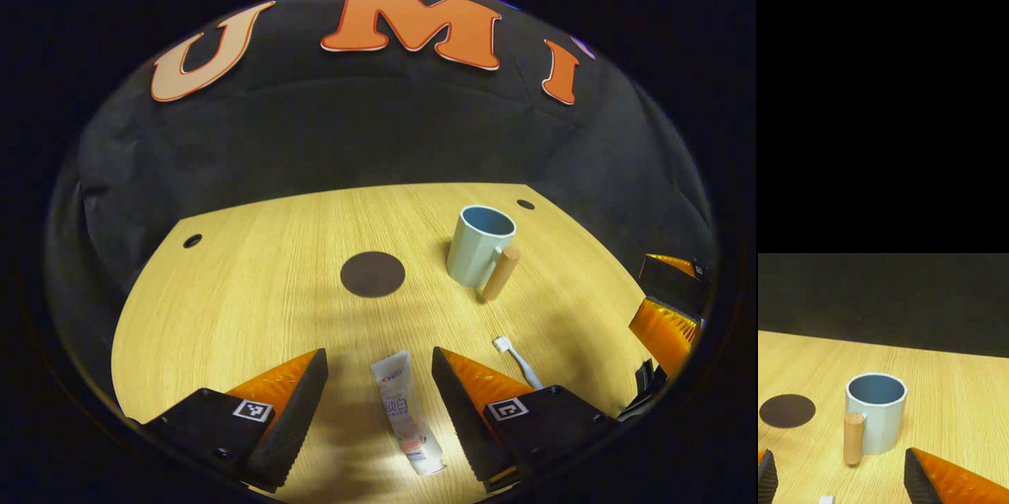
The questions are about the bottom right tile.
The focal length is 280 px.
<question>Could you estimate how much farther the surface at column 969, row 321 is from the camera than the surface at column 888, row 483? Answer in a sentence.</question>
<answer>The surface at column 969, row 321 is farther by 25.9 centimetres.</answer>
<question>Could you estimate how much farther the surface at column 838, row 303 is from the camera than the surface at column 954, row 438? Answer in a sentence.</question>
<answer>The surface at column 838, row 303 is farther by 19.0 centimetres.</answer>
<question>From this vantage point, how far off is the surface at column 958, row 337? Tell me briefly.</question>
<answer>Somewhere near 59.8 centimetres.</answer>
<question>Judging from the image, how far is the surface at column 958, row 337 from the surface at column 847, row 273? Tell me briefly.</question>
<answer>Looks like 29.3 centimetres.</answer>
